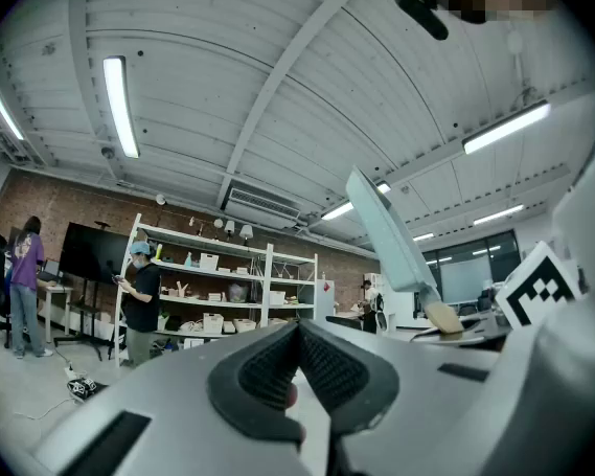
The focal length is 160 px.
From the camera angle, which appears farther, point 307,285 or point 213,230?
point 307,285

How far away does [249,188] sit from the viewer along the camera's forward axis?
8.627 feet

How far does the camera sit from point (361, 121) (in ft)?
4.72

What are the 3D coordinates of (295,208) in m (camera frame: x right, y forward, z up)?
(-0.041, 3.163, 0.593)

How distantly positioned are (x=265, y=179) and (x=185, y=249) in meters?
1.81

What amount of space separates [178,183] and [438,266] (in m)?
7.40

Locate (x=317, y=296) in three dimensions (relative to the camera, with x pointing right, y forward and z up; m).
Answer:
(0.386, 2.909, -1.126)

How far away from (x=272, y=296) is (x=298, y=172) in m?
1.94

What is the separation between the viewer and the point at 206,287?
2.43m

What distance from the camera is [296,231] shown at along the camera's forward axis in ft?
11.93

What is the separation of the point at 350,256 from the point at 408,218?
2.00 metres

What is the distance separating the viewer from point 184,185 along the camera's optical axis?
2494 mm

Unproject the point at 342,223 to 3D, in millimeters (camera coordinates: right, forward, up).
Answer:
(1086, 3744, 358)

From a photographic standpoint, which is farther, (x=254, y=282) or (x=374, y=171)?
(x=254, y=282)

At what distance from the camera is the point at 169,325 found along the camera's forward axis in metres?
1.50

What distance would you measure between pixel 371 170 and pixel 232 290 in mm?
2708

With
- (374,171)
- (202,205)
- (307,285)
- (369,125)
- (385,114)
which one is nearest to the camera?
(385,114)

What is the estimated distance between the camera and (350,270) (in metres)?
4.54

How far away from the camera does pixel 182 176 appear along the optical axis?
2.26m

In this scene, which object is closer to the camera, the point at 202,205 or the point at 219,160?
the point at 219,160

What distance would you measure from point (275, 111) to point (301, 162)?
788 millimetres

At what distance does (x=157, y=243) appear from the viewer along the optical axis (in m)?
2.10

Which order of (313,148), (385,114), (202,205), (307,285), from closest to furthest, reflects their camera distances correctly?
(385,114)
(313,148)
(202,205)
(307,285)
